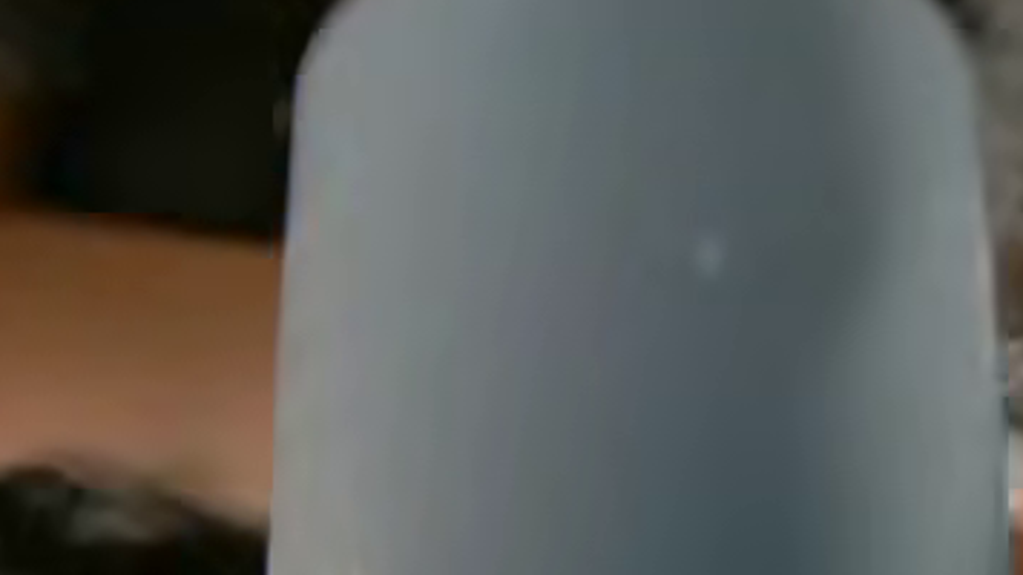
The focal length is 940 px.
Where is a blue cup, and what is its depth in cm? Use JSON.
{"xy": [642, 363], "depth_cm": 6.6}
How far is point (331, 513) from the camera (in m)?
0.071
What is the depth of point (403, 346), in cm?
7.0
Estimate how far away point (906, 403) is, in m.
0.073
